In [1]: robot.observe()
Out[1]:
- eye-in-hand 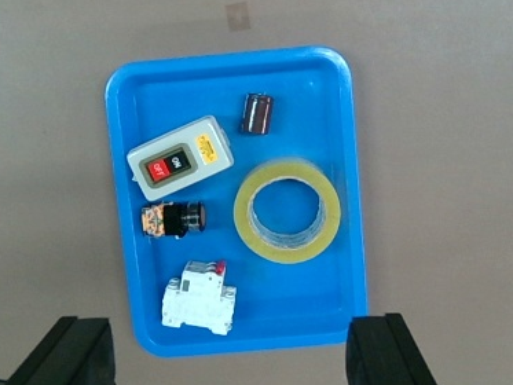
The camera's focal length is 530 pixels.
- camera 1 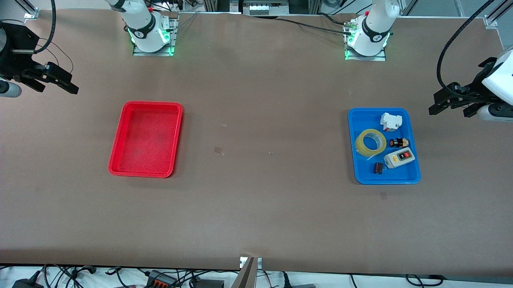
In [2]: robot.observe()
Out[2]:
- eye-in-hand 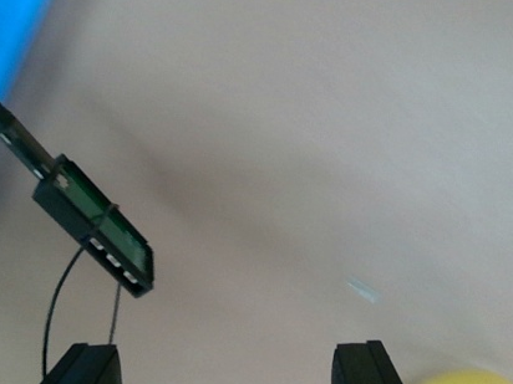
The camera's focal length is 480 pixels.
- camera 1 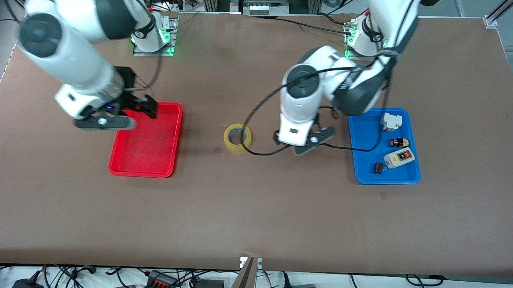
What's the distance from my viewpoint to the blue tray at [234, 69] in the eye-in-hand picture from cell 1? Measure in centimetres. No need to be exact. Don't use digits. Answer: Fifty-seven centimetres.
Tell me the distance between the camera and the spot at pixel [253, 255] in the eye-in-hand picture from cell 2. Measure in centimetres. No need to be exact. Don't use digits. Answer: Forty-one centimetres.
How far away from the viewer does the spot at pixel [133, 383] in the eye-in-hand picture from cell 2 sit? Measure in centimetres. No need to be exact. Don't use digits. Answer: Forty-four centimetres.
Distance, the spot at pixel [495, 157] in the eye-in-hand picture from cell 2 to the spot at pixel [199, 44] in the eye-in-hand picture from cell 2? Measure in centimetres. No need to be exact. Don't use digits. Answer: Twenty-five centimetres.
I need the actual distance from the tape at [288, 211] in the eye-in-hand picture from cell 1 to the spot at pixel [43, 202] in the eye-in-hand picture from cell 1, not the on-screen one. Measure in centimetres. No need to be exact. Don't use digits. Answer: Twenty-eight centimetres.
